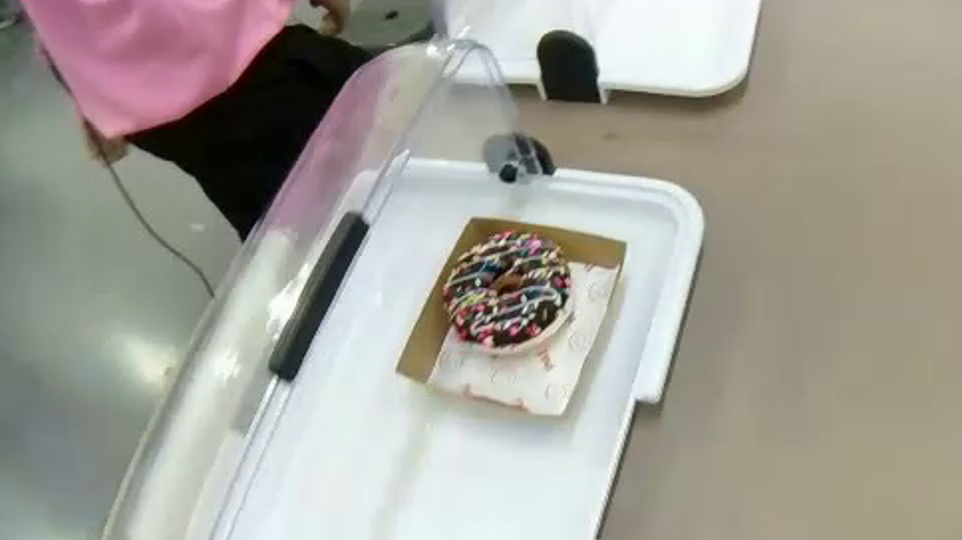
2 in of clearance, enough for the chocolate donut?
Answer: no
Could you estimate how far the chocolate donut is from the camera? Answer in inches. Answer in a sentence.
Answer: The estimated depth of the chocolate donut from the camera is 19.9 in.
